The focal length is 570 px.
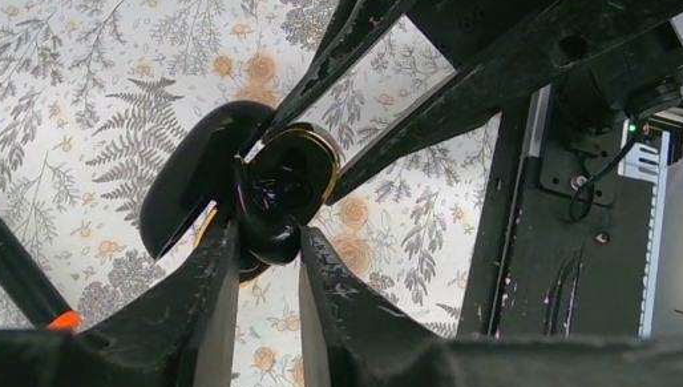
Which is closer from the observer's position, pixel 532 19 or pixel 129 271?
pixel 532 19

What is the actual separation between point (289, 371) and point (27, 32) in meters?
0.432

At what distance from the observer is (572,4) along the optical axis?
0.486ft

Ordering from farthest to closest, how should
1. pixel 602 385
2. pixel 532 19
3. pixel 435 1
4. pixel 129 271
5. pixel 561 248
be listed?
1. pixel 561 248
2. pixel 129 271
3. pixel 435 1
4. pixel 532 19
5. pixel 602 385

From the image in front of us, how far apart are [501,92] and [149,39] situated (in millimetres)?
492

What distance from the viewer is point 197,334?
76 millimetres

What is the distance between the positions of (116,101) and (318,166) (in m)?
0.455

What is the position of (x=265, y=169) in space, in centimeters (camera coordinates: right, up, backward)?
(-2.1, 0.7, -15.3)

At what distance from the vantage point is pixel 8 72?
0.543 m

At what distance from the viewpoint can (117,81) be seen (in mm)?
552

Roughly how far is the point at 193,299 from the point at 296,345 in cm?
43.2

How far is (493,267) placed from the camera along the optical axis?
0.545m

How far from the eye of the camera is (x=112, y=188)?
1.718ft

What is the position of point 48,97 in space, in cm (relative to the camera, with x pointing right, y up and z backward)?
(-29.5, 9.6, -54.1)

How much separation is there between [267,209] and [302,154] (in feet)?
0.058

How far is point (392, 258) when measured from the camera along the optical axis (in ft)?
1.755

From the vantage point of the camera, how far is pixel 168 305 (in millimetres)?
88

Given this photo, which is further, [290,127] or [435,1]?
[435,1]

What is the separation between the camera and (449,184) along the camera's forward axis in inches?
22.01

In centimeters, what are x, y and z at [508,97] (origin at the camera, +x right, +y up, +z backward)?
(4.5, 2.7, -16.2)

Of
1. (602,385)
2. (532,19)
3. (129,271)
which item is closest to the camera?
(602,385)

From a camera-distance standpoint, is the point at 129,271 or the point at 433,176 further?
the point at 433,176

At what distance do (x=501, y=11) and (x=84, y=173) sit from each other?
0.454m
